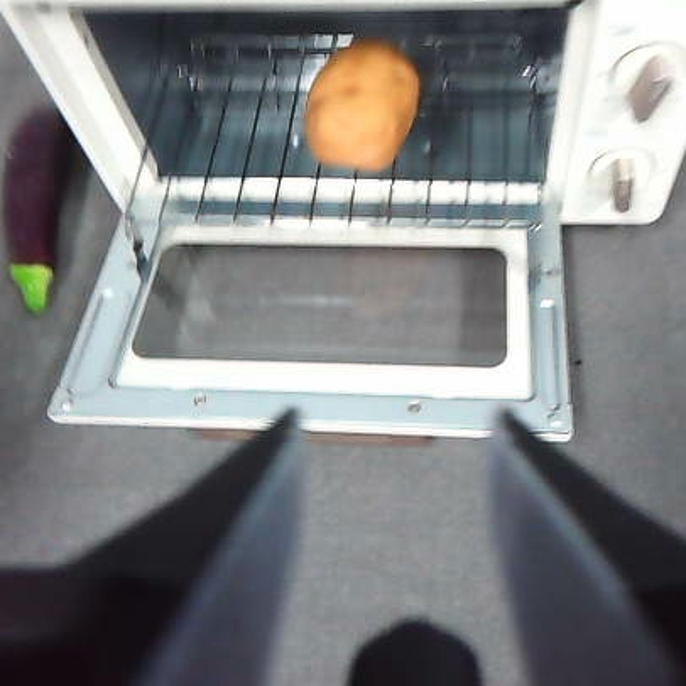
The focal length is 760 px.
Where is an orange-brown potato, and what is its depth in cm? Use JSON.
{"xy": [364, 95], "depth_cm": 42.2}
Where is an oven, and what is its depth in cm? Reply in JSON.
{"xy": [386, 301], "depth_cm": 51.1}
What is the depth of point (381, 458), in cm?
45.1
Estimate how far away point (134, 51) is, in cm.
46.1
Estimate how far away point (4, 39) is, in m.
0.67
